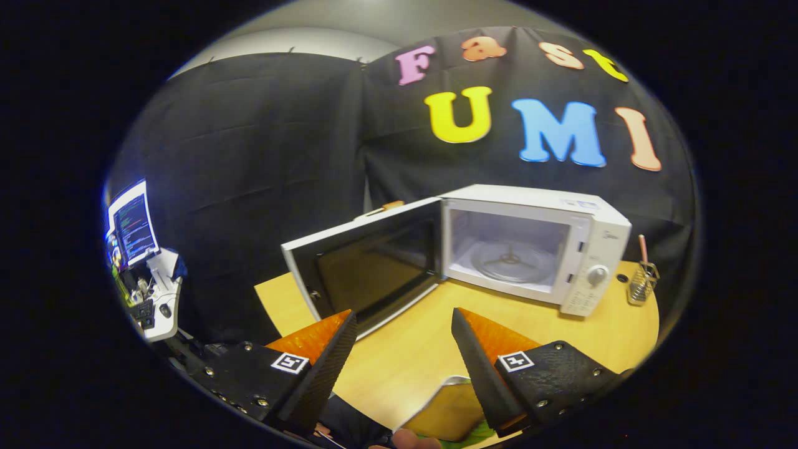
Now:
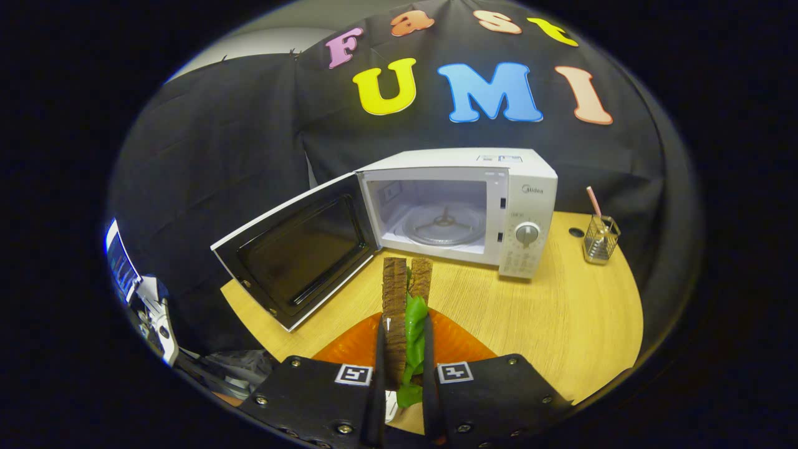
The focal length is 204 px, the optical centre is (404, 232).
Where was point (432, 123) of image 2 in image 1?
[501, 157]
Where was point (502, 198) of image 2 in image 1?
[581, 242]
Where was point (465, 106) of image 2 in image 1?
[536, 145]
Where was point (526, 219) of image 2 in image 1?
[599, 262]
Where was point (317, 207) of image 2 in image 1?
[399, 227]
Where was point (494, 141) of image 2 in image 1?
[558, 182]
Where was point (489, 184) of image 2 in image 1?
[572, 227]
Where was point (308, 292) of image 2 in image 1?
[370, 312]
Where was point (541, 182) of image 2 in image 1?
[618, 229]
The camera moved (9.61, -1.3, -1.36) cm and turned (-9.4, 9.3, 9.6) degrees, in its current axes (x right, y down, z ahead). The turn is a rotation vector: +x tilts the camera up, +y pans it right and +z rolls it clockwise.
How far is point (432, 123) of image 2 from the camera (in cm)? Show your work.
In image 1: (501, 157)
Lens distortion: too large to triangulate
Depth ~ 66.7 cm
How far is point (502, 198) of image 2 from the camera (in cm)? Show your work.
In image 1: (581, 242)
Lens distortion: too large to triangulate
Depth ~ 30.6 cm
